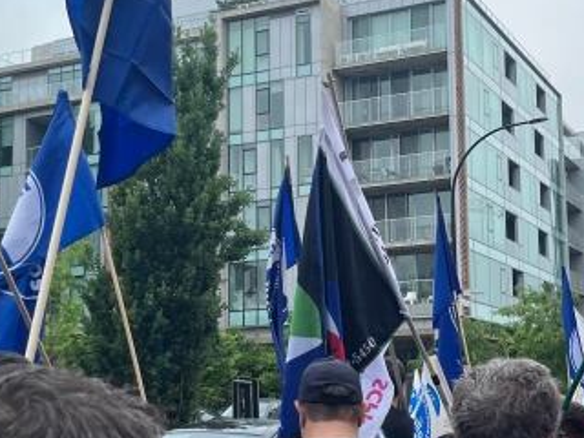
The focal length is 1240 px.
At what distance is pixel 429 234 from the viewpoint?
55173 mm

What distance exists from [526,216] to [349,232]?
56343 mm

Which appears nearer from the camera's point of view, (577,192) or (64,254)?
(64,254)

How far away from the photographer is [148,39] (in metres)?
5.75

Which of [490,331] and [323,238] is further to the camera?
[490,331]

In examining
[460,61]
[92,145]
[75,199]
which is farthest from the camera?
[460,61]

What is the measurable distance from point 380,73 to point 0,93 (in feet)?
71.2

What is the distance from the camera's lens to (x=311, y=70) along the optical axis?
187ft

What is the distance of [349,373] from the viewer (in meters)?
4.14

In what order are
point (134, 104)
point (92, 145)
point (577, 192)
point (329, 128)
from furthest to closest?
point (577, 192) > point (92, 145) > point (329, 128) > point (134, 104)

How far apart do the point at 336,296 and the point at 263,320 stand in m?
50.3

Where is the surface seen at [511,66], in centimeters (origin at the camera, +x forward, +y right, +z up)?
(6248, 1112, 769)

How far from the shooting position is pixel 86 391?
61.5 inches

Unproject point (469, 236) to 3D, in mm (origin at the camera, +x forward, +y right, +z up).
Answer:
(54487, 7871, -767)

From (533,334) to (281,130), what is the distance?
1645 cm

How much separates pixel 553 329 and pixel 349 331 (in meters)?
40.3

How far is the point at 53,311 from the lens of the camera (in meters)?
42.1

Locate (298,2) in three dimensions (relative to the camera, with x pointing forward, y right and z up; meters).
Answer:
(57.64, 0.31, 9.99)

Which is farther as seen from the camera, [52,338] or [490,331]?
[490,331]

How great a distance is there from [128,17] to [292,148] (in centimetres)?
5010

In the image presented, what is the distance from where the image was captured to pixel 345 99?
5885cm

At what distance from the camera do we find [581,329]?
12958mm

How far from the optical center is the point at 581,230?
245 feet
